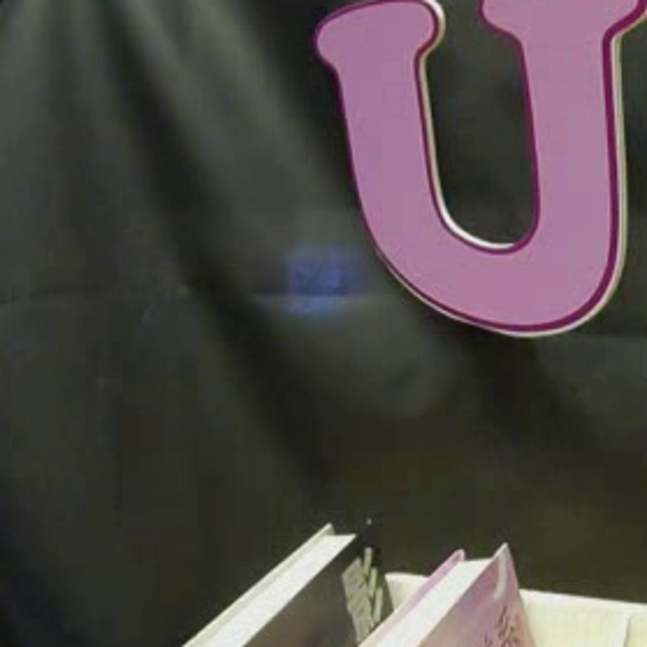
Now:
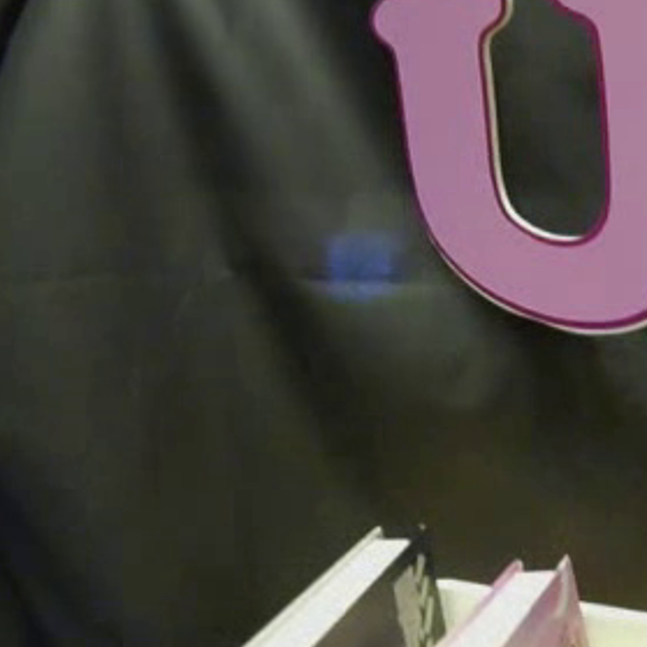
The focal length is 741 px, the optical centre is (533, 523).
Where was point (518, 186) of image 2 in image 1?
[456, 198]
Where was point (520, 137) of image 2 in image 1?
[457, 151]
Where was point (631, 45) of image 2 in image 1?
[553, 60]
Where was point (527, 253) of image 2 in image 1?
[466, 262]
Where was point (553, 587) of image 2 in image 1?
[490, 572]
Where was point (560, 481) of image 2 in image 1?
[508, 482]
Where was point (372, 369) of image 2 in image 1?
[323, 378]
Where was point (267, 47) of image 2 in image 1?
[217, 71]
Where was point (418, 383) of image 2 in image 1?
[367, 390]
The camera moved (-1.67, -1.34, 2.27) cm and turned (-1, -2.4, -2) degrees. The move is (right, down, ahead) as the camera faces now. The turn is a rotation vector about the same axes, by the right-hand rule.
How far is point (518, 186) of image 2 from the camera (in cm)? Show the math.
Same point in image 1: (456, 198)
Lens distortion: too large to triangulate
Depth by eye ≈ 45.7 cm
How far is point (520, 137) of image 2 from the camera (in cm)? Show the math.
Same point in image 1: (457, 151)
Lens distortion: too large to triangulate
Depth by eye ≈ 43.8 cm
